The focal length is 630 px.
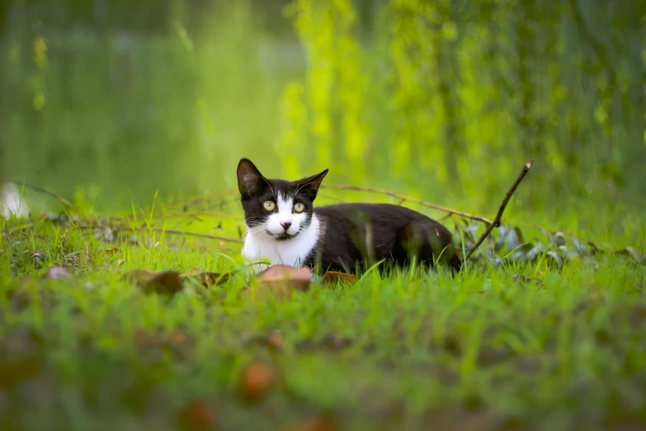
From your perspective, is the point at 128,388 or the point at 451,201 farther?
the point at 451,201

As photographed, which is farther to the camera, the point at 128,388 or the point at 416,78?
the point at 416,78

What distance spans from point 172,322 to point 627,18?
4070 mm

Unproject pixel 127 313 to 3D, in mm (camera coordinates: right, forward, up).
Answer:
(-535, 1720, -267)

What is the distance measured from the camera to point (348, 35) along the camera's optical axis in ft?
18.2

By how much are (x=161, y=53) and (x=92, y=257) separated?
5.67m

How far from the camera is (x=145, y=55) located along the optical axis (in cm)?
780

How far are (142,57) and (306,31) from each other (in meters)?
3.12

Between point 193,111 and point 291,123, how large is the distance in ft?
7.19

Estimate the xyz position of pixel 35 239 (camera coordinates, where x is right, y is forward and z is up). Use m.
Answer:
(-1.38, 3.00, -0.11)

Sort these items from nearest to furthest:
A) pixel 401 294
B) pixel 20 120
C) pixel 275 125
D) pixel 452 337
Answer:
1. pixel 452 337
2. pixel 401 294
3. pixel 20 120
4. pixel 275 125

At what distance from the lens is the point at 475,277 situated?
2.49 meters

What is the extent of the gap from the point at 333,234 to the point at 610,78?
2.55 m

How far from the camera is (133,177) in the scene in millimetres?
6355

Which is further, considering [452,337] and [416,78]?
[416,78]

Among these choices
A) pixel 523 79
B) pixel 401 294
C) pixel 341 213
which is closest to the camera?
pixel 401 294

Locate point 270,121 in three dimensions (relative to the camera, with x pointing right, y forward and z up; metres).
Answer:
(-0.68, 8.09, 1.20)

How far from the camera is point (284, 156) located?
587 centimetres

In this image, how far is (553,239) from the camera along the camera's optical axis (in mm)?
3348

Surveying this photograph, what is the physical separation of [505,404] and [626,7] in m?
4.02

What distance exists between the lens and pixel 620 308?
70.2 inches

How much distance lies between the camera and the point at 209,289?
2102mm

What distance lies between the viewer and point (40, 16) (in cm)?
627
